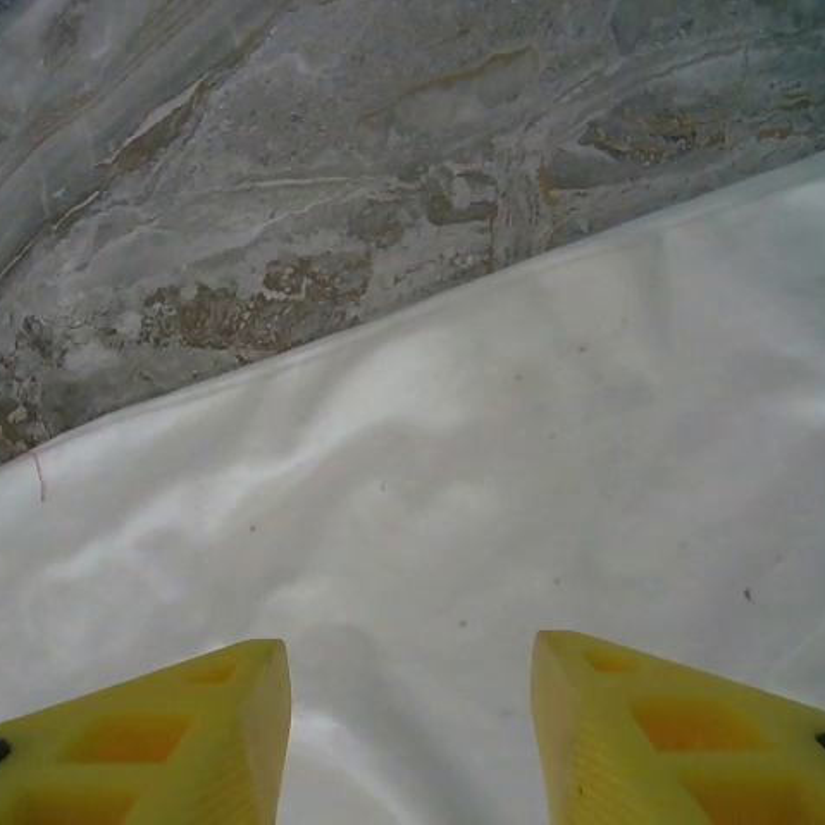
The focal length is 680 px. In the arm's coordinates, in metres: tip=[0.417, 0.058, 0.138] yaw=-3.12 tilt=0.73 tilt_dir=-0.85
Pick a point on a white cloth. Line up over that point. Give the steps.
White cloth: pixel (663, 438)
Where the gripper would land: (613, 562)
Offset right in the picture ~ 0.016 m
Offset up in the picture ~ 0.036 m
Picture right, in the arm's axes = (cos(yaw), sin(yaw)) = (cos(-3.12), sin(-3.12)) = (-1.000, -0.022)
Picture up, in the arm's axes = (-sin(yaw), cos(yaw)) = (0.022, -1.000)
Move = offset right * picture right + offset up * picture up = 0.016 * (-1.000, -0.022) + 0.036 * (0.022, -1.000) = (-0.015, -0.036) m
Target = tip + move = (0.417, 0.058) + (-0.015, -0.036) = (0.402, 0.022) m
Length of the move = sqrt((-0.015)**2 + (-0.036)**2) = 0.039 m
Lined up before moving (within 0.02 m)? 0.039 >= 0.02, so no
